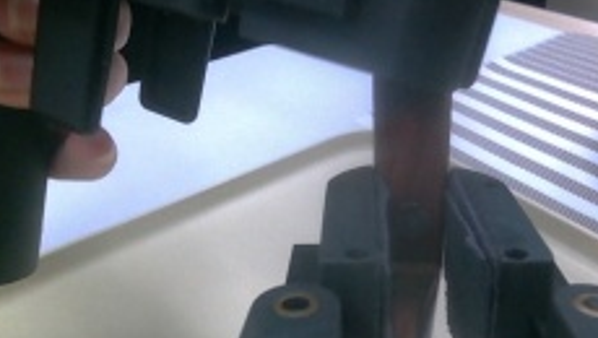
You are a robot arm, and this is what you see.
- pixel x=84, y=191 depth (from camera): 0.340 meters
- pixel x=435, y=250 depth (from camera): 0.090 meters
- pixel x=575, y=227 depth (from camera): 0.237 meters
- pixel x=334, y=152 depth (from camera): 0.331 meters
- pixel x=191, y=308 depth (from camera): 0.242 meters
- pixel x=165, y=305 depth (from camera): 0.247 meters
